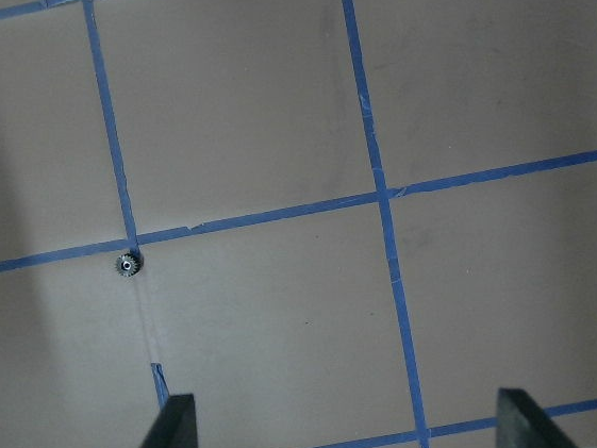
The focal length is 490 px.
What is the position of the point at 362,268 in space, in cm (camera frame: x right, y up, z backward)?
(6.2, -4.3, -48.0)

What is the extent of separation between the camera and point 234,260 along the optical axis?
0.484 m

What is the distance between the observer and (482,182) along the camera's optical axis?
471 millimetres

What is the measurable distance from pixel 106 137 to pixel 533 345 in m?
0.461

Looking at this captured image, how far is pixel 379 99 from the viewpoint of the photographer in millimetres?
470

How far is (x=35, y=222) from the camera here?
0.488m

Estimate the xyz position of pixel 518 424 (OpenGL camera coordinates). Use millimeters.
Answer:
(57, -52, -128)

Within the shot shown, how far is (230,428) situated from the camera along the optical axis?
1.623 feet

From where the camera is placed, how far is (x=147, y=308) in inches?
19.28

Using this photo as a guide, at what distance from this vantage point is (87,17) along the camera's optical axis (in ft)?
1.555

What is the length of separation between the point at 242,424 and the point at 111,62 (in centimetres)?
37.5

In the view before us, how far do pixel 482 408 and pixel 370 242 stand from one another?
19.9cm

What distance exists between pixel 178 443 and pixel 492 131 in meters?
0.428

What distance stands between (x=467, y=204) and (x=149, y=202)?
0.307 metres

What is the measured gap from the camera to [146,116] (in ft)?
1.568

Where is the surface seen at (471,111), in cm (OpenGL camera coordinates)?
(16.5, 10.7, -46.7)

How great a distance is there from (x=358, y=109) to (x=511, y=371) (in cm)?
29.7

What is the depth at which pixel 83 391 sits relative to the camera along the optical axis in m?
0.497
